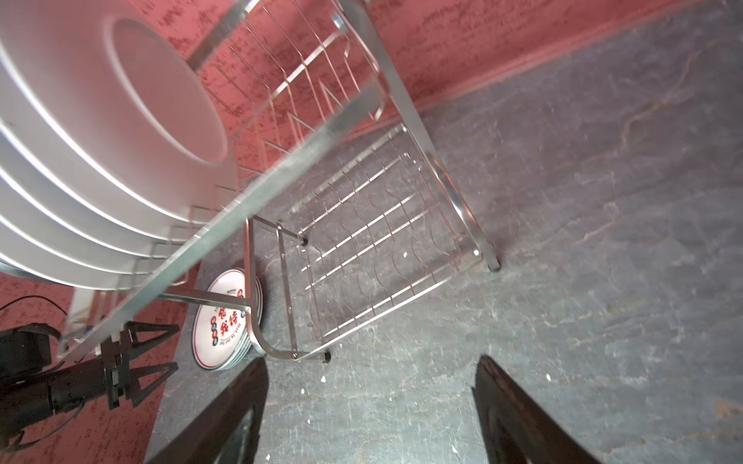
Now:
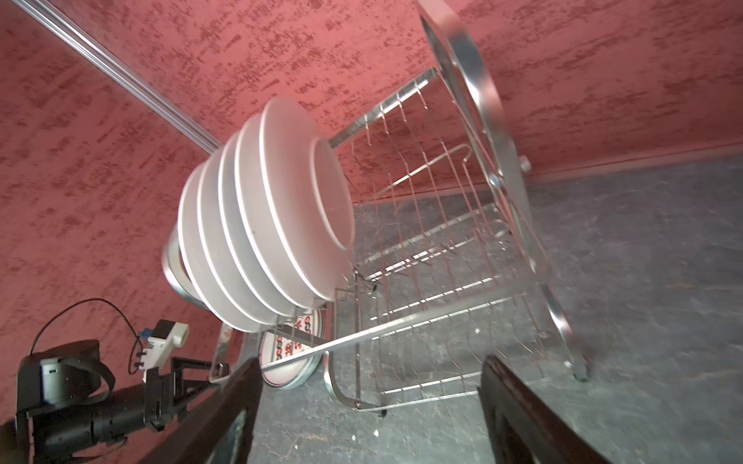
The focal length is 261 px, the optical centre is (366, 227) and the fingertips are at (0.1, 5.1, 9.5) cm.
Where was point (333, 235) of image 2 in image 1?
[174, 141]
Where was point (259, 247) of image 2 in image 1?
[27, 145]
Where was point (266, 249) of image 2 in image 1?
[45, 146]
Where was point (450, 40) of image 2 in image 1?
out of view
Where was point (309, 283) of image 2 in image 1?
[139, 196]
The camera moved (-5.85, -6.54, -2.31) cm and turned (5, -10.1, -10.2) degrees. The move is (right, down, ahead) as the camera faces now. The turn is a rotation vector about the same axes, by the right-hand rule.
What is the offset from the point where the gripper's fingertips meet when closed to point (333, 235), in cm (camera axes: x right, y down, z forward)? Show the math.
Match in image 1: (174, 141)
Lens distortion: small
Corrected for the turn = (174, 141) rotated by (-5, 10.1, 10.2) degrees = (255, 148)
Shift in y = 148 − 235 = -87 px
Pixels from centre = 148 − 227 = -79 px
Depth = (focal length × move down − pixels from centre × move ahead) / shift = (261 × (-6.54) − (-79) × (-2.31)) / (-87) = (-1706.94 − 182.49) / (-87) = -1889.43 / (-87) = 21.7 cm
Right of the camera = (x − centre x) × depth / focal length = (333 − 366) × 21.7 / 261 = -2.7 cm
Down from the camera = (y − centre y) × depth / focal length = (235 − 227) × 21.7 / 261 = 0.7 cm
Offset = (right, down, depth) − fingertips = (-2.7, 0.7, 21.7) − (0.1, 5.1, 9.5) = (-2.8, -4.4, 12.2) cm
Would closing now pinch that exact spot? no
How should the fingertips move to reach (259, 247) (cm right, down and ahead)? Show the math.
Match in image 1: (27, 145)
Lens distortion: small
Corrected for the turn = (27, 145) rotated by (-5, 10.1, 10.2) degrees = (148, 138)
Shift in x = 148 − 259 = -111 px
Pixels from centre = 148 − 366 = -218 px
Depth = (focal length × move right − pixels from centre × move ahead) / shift = (261 × (-5.85) − (-218) × (-2.31)) / (-111) = (-1526.85 − 503.58) / (-111) = -2030.43 / (-111) = 18.3 cm
Right of the camera = (x − centre x) × depth / focal length = (259 − 366) × 18.3 / 261 = -7.5 cm
Down from the camera = (y − centre y) × depth / focal length = (247 − 227) × 18.3 / 261 = 1.4 cm
Offset = (right, down, depth) − fingertips = (-7.5, 1.4, 18.3) − (0.1, 5.1, 9.5) = (-7.6, -3.7, 8.8) cm
Would closing now pinch that exact spot? no
